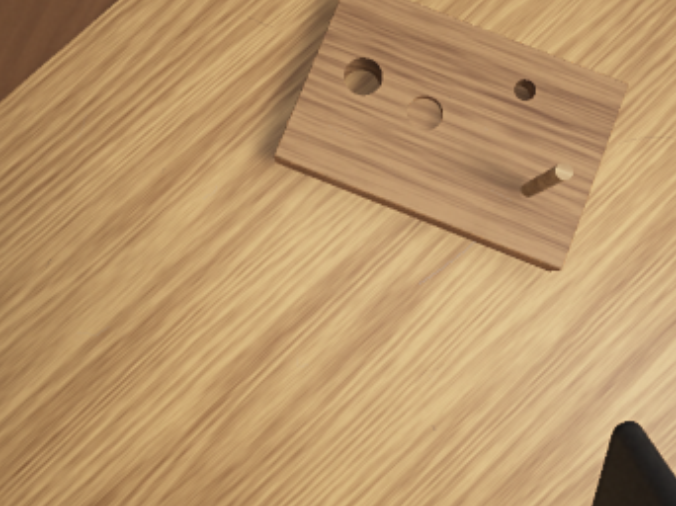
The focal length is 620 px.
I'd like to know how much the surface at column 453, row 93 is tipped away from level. About 0 degrees
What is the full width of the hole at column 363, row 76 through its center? About 1.5 cm
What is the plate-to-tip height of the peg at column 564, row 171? About 3.4 cm
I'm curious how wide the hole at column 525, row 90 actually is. About 0.8 cm
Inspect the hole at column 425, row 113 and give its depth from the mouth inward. About 0.3 cm
